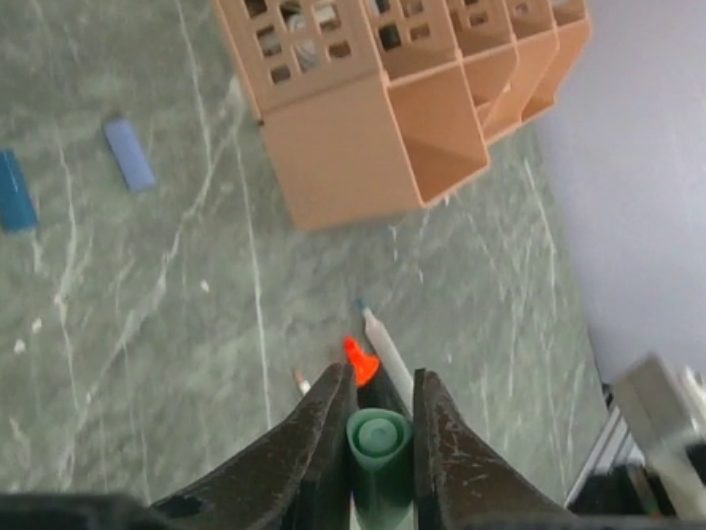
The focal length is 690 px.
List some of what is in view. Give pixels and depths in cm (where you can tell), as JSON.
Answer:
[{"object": "small green cap", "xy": [380, 473], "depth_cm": 11.3}, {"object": "blue cap", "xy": [8, 187], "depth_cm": 27.7}, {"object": "lilac cap", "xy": [126, 156], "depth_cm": 31.8}, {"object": "peach organiser", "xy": [380, 59]}]

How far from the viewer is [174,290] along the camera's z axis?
1.100 feet

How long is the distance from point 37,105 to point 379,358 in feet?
0.764

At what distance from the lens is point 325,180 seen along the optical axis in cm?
37.7

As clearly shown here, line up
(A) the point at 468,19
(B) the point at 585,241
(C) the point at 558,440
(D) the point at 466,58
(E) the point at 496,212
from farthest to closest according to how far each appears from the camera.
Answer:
(B) the point at 585,241 → (C) the point at 558,440 → (E) the point at 496,212 → (A) the point at 468,19 → (D) the point at 466,58

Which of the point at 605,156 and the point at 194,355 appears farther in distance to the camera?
the point at 605,156

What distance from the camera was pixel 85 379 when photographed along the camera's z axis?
29.7 centimetres

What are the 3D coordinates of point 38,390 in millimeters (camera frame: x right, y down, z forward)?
(-124, 50, 282)

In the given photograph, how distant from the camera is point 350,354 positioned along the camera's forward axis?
0.410 metres

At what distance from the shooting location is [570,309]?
2.254 feet

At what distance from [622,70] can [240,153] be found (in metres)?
0.442

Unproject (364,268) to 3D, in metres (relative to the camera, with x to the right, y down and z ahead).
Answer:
(0.009, 0.002, 0.444)

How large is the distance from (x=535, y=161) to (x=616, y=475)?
434 mm

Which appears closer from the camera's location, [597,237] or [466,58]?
[466,58]

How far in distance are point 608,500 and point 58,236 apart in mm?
253

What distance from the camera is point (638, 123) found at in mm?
662

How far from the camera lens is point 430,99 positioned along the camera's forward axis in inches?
16.10

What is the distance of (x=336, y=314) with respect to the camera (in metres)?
0.420
